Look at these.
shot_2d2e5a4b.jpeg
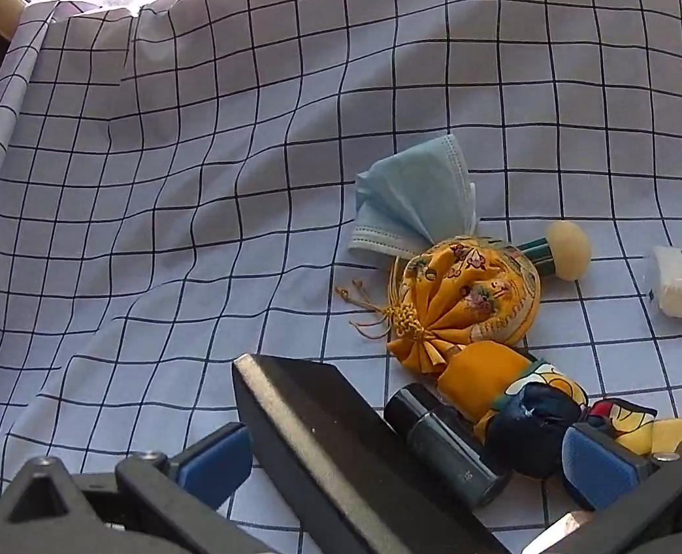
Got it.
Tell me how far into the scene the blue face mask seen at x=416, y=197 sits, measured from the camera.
0.290 m
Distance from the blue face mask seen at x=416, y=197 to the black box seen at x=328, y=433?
0.155 m
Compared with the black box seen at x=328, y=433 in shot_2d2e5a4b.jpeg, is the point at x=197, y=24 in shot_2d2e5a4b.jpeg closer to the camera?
No
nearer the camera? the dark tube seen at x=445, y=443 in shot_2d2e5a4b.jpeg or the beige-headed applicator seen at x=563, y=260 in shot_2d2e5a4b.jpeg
The dark tube
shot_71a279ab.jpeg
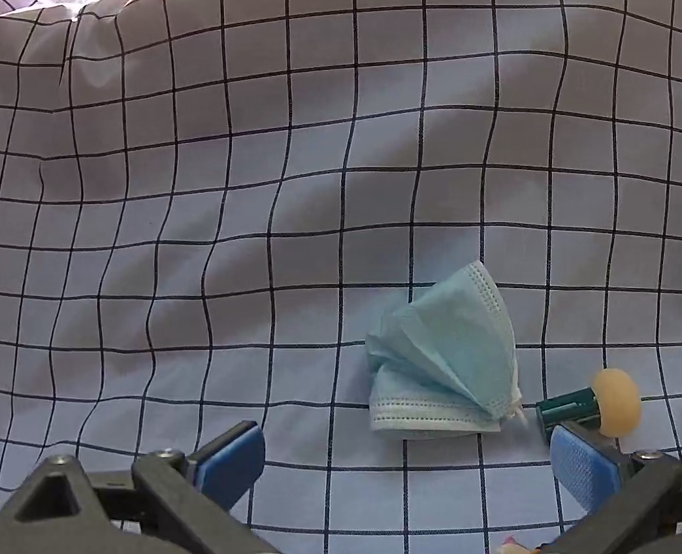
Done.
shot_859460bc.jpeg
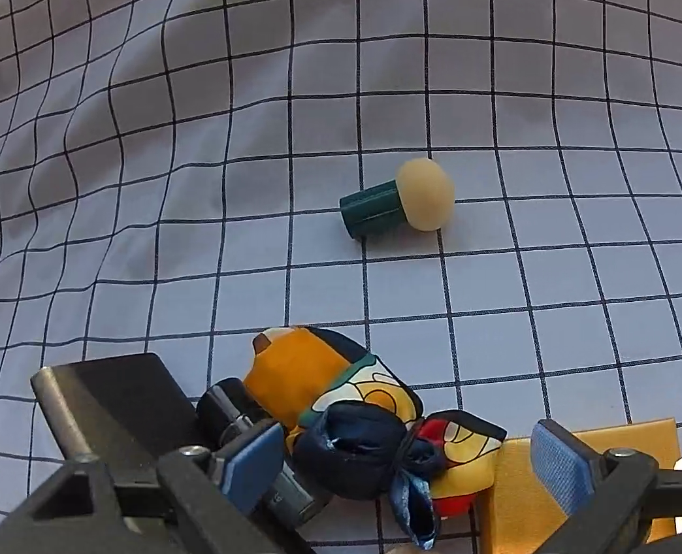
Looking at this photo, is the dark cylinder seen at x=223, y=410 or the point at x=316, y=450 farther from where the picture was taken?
The dark cylinder seen at x=223, y=410
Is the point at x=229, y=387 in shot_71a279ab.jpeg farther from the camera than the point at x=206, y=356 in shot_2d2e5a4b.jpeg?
No
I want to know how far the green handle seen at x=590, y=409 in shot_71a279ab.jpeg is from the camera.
0.231 m
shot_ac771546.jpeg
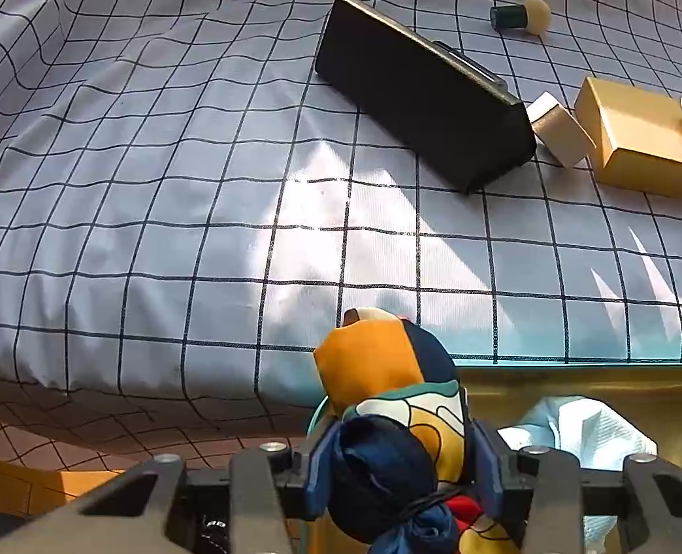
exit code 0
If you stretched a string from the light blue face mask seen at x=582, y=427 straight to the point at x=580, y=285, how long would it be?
0.088 m
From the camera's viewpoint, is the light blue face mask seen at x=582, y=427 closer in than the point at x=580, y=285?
Yes
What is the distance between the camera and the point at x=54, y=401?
0.257 m
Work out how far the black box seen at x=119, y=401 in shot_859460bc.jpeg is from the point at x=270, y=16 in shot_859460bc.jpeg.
0.216 m
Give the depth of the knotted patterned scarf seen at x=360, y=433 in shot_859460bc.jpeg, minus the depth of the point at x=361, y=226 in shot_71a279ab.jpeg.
-0.086 m
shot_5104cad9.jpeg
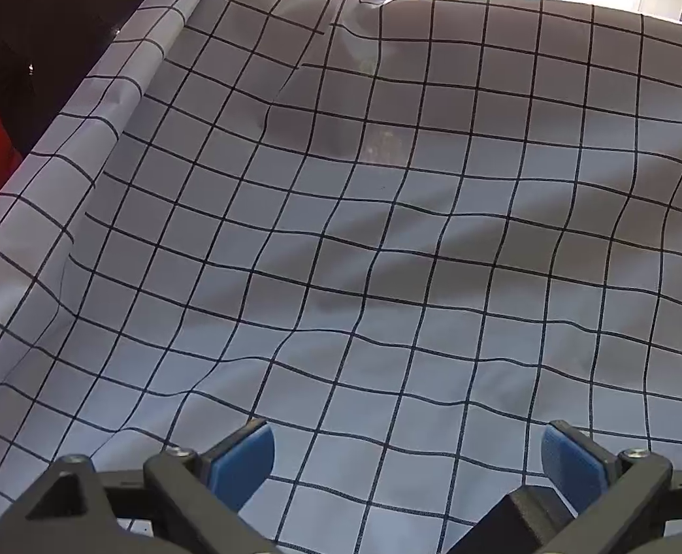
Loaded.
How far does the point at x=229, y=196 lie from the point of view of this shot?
0.332 m
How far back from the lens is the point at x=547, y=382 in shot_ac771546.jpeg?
0.222 m
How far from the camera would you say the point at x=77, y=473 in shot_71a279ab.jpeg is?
0.082 m
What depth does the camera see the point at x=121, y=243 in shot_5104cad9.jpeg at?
0.309 m
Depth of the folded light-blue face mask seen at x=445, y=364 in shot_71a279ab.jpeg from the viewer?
0.248 m
